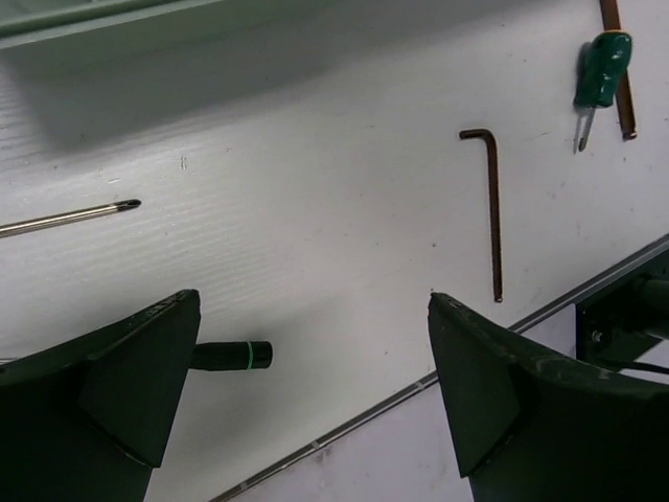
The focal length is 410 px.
1. Which has more distance from the camera: the thin bare shaft near column 73, row 217 or the green-handled screwdriver near column 601, row 73? Answer in a sentence.
The more distant is the green-handled screwdriver.
2. How long would a straight line from the reddish-brown bar near column 624, row 105 to the thin bare shaft near column 73, row 217 be (millimeters)? Tell me briefly.
Roughly 475 mm.
3. What depth would a depth sensor at the camera report for the reddish-brown bar near column 624, row 105 (millimeters)? Answer in a sentence.
I'd estimate 395 mm.
4. How far does the camera sit from pixel column 260, row 26 (millimeters)? Tell me briefly.
232 mm, roughly.
5. Camera-to-pixel column 546, row 174 range (millimeters)? Tell me briefly.
Estimated at 362 mm.
6. Next, the distance between pixel column 342, row 204 and the green-handled screwdriver near column 601, row 73. Give it in millimeters. Tell me briefly.
About 265 mm, straight-line.
7. Distance to pixel column 524, row 116 exceeds distance to pixel column 579, row 453 by how much (millimeters)? Tell me briefly.
Something like 279 mm.
